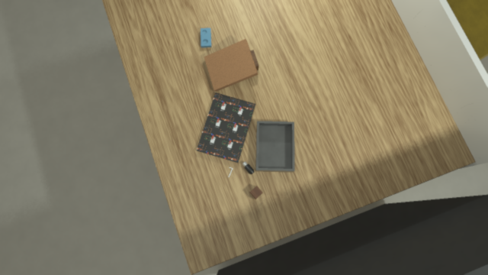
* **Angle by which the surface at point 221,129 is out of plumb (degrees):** 90 degrees
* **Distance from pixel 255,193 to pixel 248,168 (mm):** 83 millimetres
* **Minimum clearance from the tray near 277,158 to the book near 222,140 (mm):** 20 millimetres
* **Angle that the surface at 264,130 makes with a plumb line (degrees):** 90 degrees
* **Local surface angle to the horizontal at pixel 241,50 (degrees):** 18 degrees
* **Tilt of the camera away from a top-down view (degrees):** 13 degrees
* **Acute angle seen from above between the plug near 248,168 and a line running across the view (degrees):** 51 degrees
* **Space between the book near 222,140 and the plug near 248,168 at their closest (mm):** 14 millimetres
